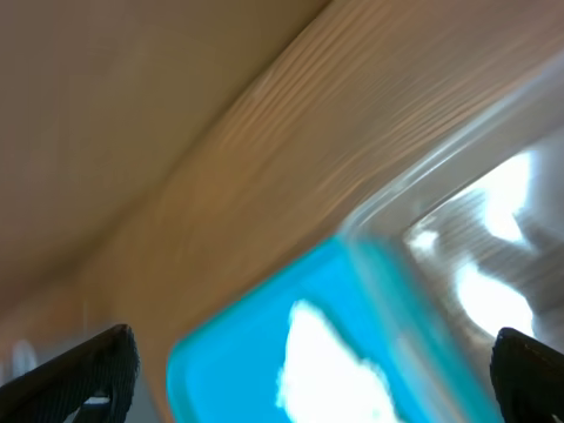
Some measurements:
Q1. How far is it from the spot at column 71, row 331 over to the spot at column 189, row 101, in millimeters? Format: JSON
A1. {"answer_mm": 400}

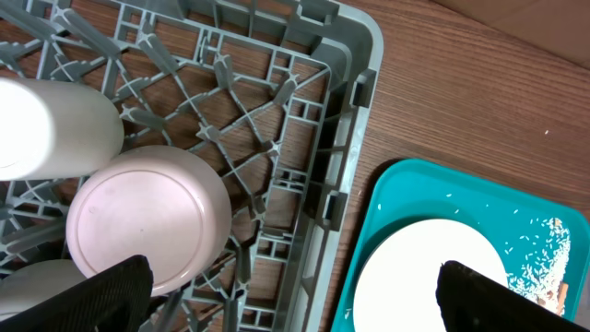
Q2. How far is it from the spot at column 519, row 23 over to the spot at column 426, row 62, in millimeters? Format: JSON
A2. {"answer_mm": 111}

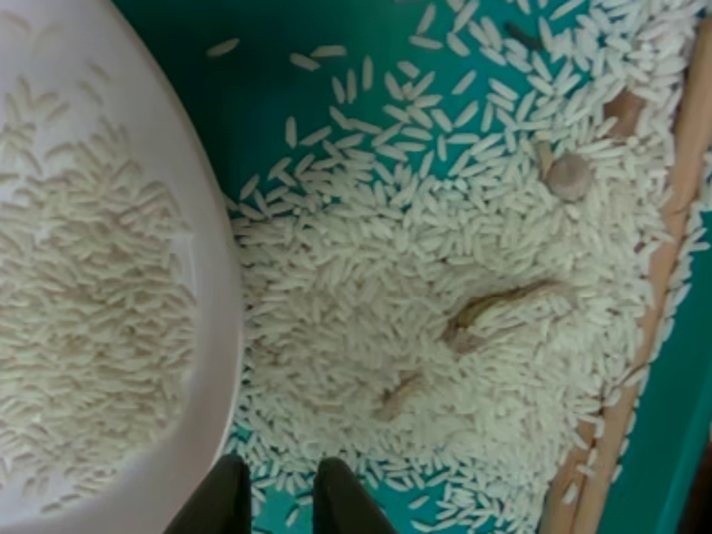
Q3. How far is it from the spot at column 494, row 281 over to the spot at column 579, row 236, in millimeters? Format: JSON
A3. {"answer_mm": 21}

